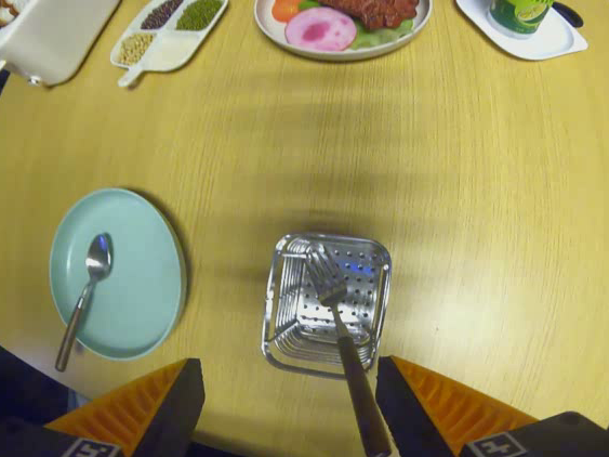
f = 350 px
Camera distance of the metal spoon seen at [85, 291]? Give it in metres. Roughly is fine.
0.36 meters
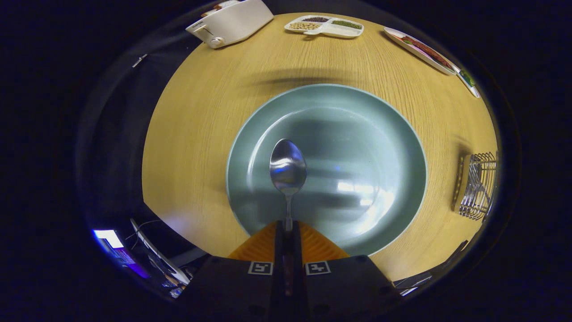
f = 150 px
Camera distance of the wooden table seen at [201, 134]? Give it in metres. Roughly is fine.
0.21 meters
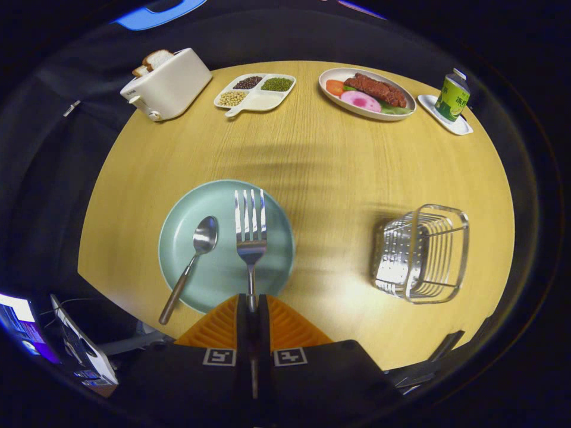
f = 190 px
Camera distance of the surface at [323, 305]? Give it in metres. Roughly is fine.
0.23 meters
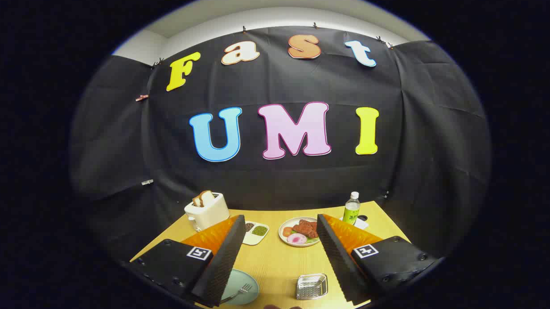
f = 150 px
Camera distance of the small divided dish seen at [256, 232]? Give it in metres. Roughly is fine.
0.57 meters
